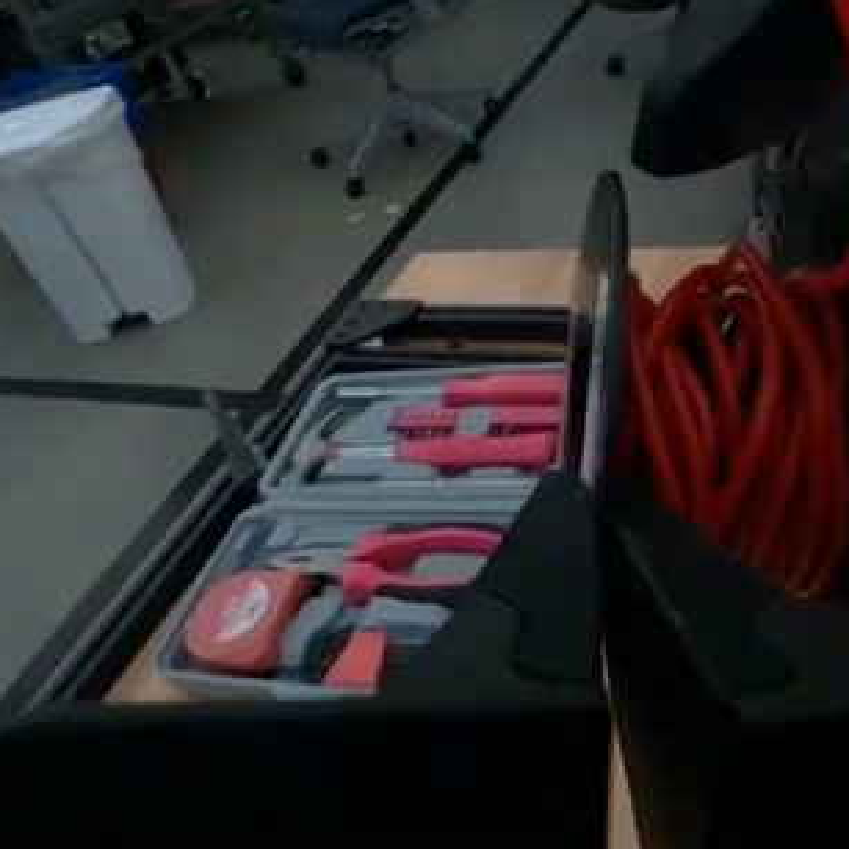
> Which side of the white bin at pixel (x=51, y=164) would you tap to send it toward the middle of the picture, left or right?
Left.
> If the photo were flipped vertically, which side would the white bin at pixel (x=51, y=164) be on, right or left?
Left.
